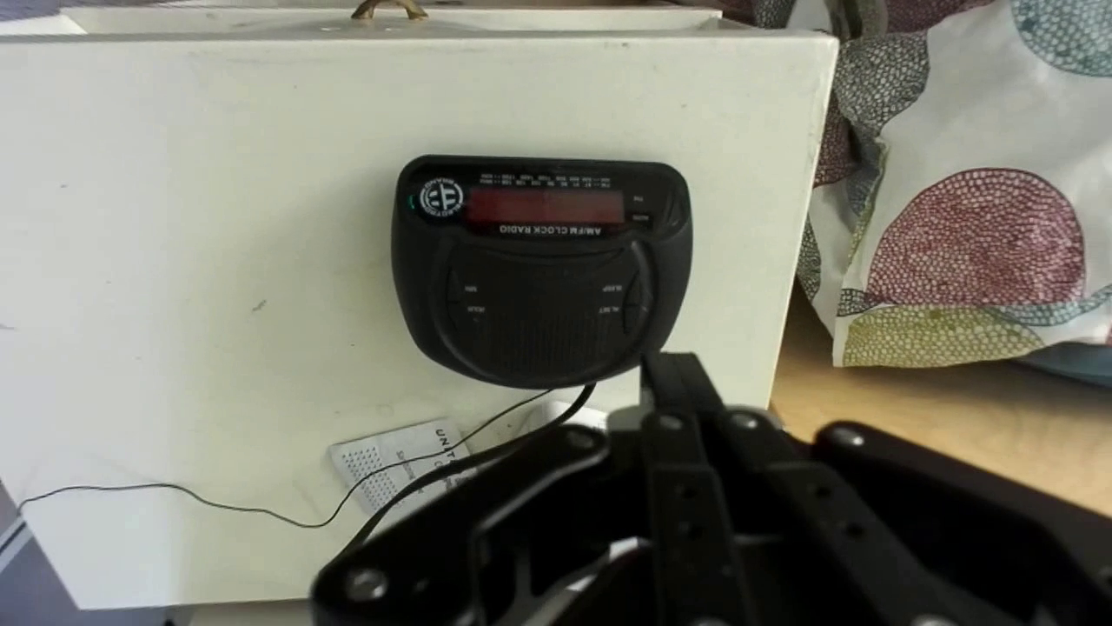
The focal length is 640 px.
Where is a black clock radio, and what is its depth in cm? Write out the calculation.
Location: (538, 340)
Opposite edges: (393, 268), (688, 279)
Apparent size = √((688 - 393)² + (279 - 268)²) = 295 px
Actual size ≈ 13.2 cm
Depth = focal length × actual size / apparent size = 640 × 13.2 / 295 = 28.6 cm
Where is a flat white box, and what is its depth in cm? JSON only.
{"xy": [416, 445], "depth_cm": 37.4}
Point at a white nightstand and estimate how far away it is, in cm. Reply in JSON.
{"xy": [217, 217], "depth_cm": 30.4}
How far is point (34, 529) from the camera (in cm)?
39.1
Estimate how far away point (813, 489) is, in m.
0.098
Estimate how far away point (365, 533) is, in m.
0.404
